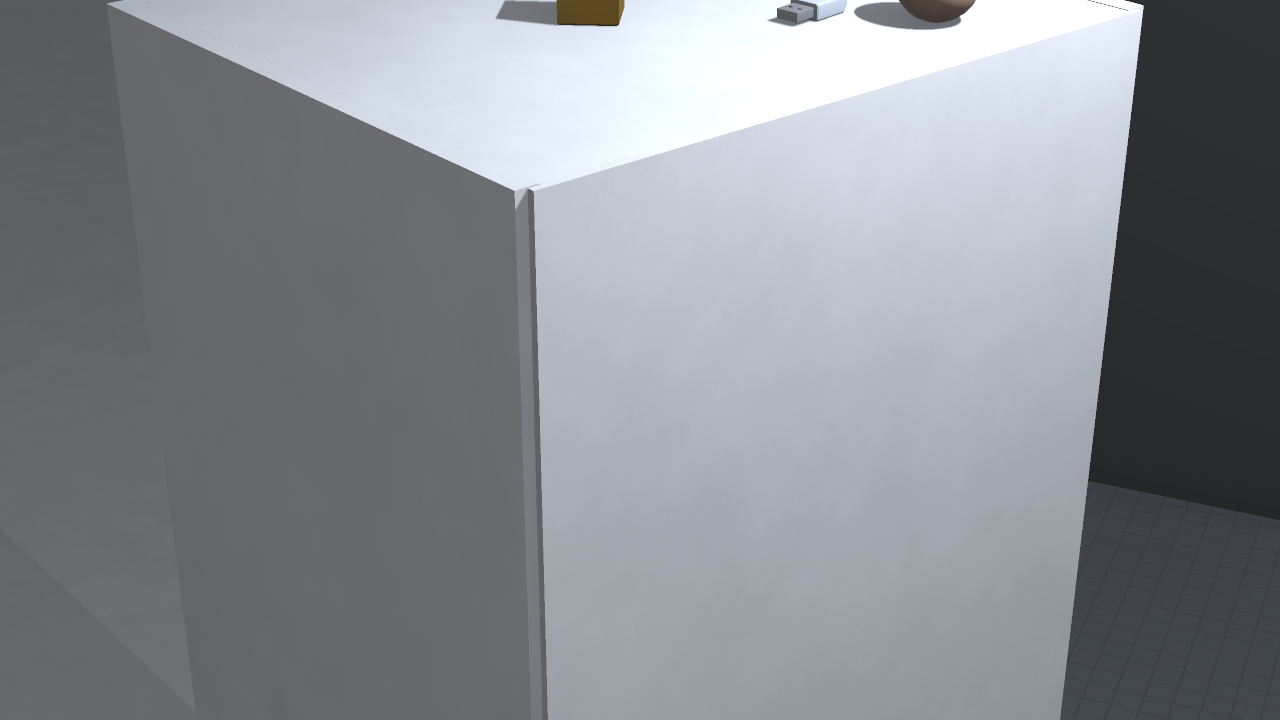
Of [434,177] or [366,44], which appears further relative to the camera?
[366,44]

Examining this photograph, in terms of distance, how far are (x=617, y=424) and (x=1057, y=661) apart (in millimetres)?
398

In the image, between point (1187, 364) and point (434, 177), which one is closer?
point (434, 177)

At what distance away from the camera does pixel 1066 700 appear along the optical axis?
4.137ft

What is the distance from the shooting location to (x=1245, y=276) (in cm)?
139.9

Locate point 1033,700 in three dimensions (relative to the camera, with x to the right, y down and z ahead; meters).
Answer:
(0.213, 0.184, 1.042)

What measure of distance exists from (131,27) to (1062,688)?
1.961 feet

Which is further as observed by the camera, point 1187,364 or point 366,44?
point 1187,364

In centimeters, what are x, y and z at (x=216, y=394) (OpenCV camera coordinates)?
(-20.5, 1.7, 93.2)

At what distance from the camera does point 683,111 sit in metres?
0.763

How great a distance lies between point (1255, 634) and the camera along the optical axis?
1.329 metres

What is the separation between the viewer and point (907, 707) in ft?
3.156

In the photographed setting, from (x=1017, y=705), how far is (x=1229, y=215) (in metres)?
0.507

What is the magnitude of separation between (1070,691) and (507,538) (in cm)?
63.0

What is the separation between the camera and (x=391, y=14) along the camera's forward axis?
0.885 metres

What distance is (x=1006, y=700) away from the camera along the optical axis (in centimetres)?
102.3

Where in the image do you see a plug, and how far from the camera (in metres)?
(811, 10), 0.871 metres

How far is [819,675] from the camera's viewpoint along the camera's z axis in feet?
2.961
